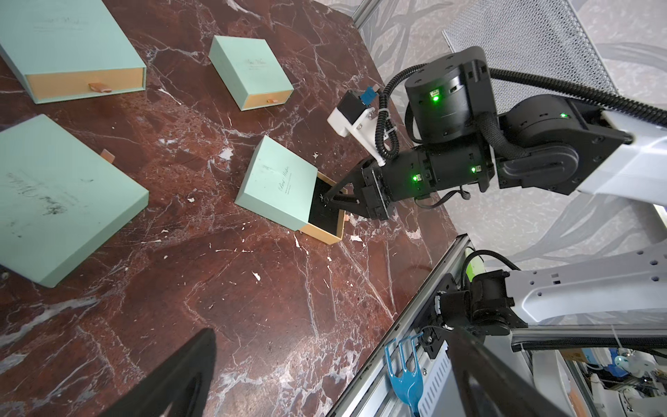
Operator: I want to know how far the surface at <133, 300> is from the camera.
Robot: About 21.2 centimeters.
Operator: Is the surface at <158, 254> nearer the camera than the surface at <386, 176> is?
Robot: Yep
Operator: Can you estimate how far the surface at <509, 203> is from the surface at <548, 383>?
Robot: Close to 46.6 centimeters.
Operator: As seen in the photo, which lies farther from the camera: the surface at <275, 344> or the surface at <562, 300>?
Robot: The surface at <562, 300> sits farther back.
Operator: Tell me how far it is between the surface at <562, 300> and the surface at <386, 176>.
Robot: Looks like 30.8 centimeters.
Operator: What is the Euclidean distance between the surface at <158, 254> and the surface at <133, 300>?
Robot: Close to 4.2 centimeters.
